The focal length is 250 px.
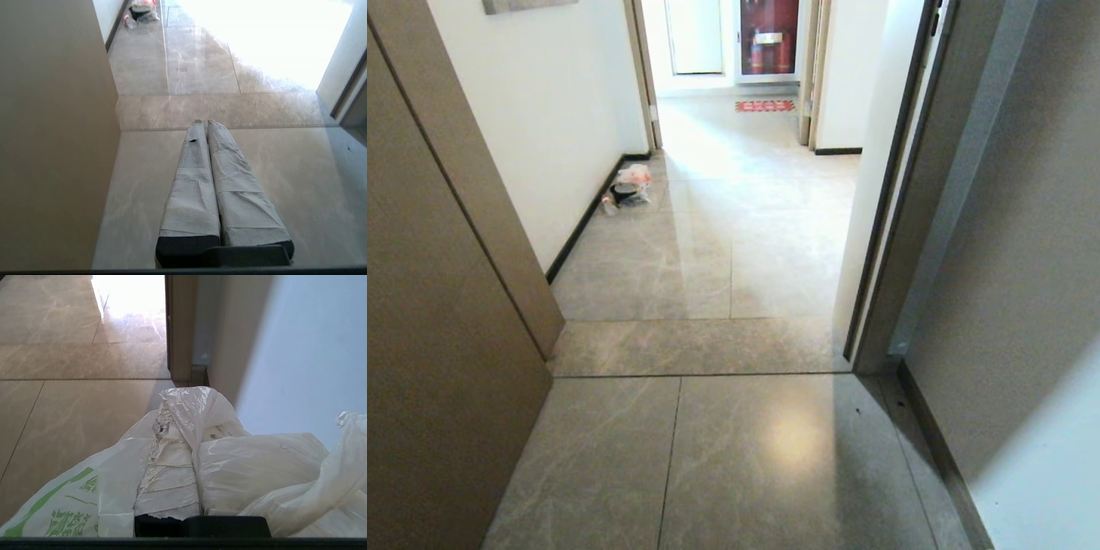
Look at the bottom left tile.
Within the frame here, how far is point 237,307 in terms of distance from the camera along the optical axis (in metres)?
0.55

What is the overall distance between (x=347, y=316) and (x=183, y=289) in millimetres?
597

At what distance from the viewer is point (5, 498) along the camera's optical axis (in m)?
0.70

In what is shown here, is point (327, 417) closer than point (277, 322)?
Yes

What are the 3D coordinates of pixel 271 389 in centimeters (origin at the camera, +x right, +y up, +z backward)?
(13.2, 3.5, -38.3)

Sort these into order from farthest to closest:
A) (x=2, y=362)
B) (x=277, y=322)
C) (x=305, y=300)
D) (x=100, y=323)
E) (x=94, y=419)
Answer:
(x=100, y=323)
(x=2, y=362)
(x=94, y=419)
(x=277, y=322)
(x=305, y=300)

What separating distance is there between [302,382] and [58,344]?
1.17m

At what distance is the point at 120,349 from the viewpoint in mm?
1142

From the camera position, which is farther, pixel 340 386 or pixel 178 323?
pixel 178 323

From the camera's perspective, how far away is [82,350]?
1.13 metres

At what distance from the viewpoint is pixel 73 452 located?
31.75 inches

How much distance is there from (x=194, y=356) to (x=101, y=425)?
1.426 feet

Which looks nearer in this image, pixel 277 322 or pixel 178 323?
pixel 277 322

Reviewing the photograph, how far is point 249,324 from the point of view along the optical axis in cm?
47.9

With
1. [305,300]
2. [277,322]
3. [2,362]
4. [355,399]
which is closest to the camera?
[355,399]

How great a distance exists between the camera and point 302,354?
29.5cm

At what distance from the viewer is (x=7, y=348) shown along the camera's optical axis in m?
1.13

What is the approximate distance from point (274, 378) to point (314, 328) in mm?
109

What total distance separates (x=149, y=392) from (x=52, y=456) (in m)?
0.42

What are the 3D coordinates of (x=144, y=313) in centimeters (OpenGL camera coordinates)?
(-21.9, 53.7, -133.1)

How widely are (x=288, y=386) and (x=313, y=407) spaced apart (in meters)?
0.06

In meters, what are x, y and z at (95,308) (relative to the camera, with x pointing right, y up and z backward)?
(-0.500, 0.590, -1.361)

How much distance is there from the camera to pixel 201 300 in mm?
767
